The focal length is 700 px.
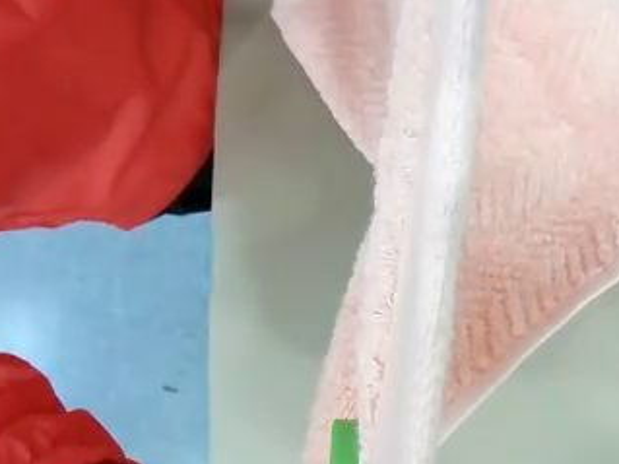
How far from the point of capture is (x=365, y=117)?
50.2 centimetres

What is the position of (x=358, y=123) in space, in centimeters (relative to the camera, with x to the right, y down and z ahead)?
(3.4, -7.9, 50.5)

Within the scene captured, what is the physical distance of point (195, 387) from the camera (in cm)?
170.4

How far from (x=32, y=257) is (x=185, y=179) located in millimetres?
1476

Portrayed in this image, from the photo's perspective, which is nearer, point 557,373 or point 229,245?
point 557,373

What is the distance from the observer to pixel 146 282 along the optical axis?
1728mm

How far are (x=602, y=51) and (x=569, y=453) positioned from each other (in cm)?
28.6

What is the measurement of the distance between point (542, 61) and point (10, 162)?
0.329m

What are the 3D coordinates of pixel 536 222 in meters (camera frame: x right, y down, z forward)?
(0.122, -0.006, 0.365)

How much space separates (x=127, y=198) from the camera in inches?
22.13

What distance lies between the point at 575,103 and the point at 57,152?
333 millimetres

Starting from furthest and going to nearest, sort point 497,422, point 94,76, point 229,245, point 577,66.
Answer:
point 229,245
point 497,422
point 94,76
point 577,66

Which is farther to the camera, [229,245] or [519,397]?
[229,245]

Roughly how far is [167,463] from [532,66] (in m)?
1.661

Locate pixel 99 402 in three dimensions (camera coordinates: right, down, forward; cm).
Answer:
(-58.7, 46.3, 185.6)

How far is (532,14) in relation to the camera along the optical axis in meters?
0.349

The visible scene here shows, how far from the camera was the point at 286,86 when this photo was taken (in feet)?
1.738

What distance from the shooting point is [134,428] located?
1811 millimetres

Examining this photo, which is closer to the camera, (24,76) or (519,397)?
(24,76)

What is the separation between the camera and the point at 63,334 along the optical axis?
188.6 centimetres

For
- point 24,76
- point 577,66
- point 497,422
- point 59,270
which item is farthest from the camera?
point 59,270

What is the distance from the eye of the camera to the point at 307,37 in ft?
1.676

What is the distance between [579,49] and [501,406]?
26.3cm
